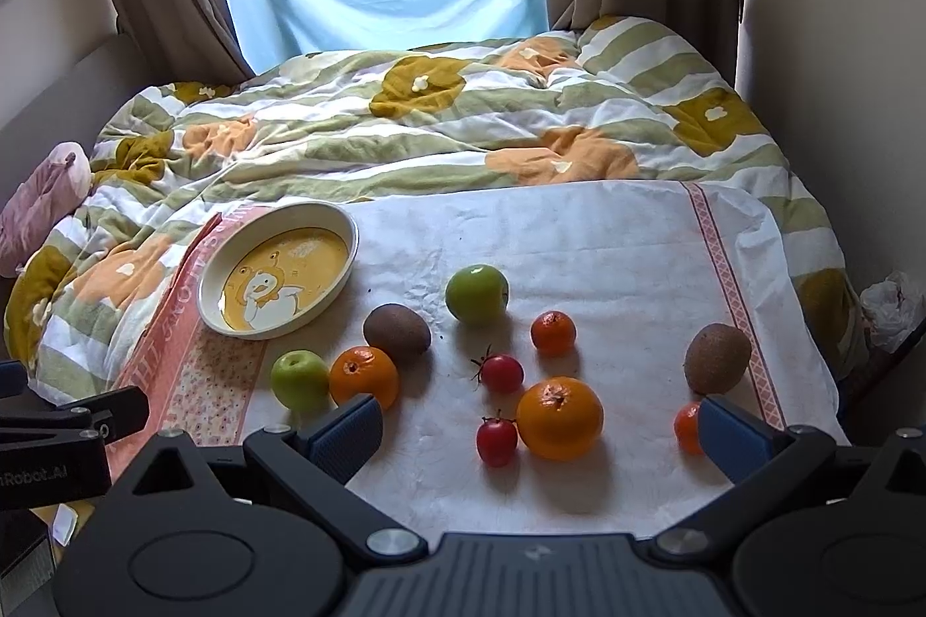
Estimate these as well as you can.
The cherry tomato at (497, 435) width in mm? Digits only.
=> 30
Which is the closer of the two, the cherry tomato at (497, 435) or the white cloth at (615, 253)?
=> cherry tomato
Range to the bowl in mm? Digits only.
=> 509
